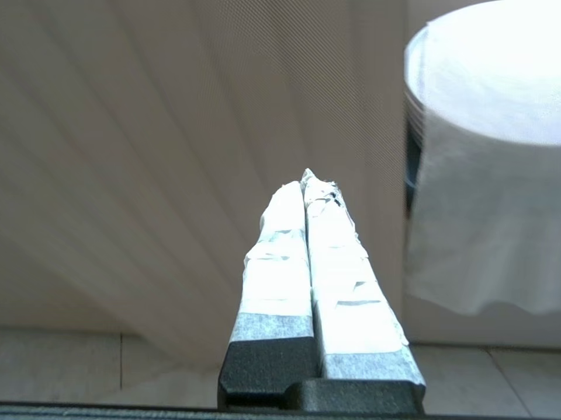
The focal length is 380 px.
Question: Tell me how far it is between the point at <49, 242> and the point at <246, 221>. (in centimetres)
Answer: That's roughly 32.7 centimetres.

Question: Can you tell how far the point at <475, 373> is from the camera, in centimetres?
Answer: Roughly 68.3 centimetres from the viewpoint.

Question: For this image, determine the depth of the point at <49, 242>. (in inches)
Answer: 21.6 inches, roughly.

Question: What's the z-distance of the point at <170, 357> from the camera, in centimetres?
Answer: The point at <170, 357> sits about 85.6 centimetres away.

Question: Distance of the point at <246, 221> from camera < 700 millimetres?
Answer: yes

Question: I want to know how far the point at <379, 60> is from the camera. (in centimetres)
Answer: 26.1 centimetres from the camera.

